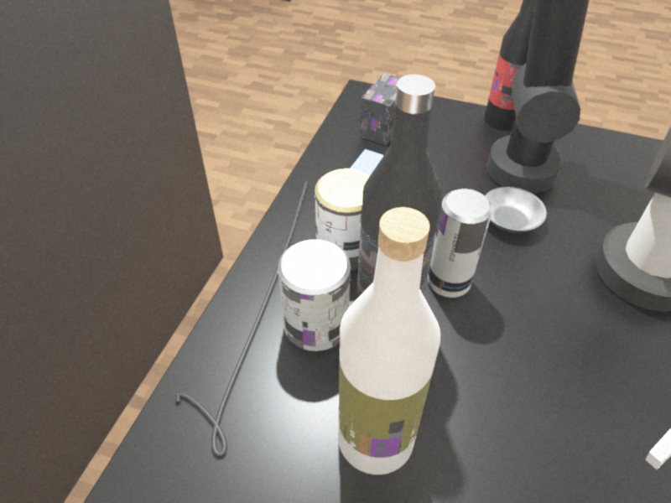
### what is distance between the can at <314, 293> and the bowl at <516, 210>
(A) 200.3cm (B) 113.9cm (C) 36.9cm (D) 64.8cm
C

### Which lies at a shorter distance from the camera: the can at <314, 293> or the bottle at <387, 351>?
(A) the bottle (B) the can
A

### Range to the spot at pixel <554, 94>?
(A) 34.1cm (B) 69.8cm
B

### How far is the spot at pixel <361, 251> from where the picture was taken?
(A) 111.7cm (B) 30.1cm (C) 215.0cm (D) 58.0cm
D

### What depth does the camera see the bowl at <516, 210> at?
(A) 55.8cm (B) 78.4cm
B

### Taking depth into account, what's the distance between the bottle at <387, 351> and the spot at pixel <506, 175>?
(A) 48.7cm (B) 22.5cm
A

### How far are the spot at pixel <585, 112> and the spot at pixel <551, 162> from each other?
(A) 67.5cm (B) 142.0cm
B

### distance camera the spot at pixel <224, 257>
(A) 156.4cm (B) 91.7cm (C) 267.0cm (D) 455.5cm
A

